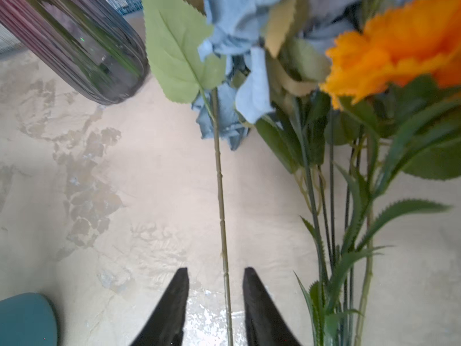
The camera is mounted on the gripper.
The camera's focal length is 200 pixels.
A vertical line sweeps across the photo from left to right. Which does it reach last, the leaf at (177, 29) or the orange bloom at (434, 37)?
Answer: the orange bloom
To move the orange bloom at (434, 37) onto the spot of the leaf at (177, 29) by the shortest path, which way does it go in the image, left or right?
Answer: left
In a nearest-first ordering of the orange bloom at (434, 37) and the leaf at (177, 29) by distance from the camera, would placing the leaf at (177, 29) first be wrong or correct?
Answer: wrong
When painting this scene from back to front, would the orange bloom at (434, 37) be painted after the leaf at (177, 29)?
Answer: yes
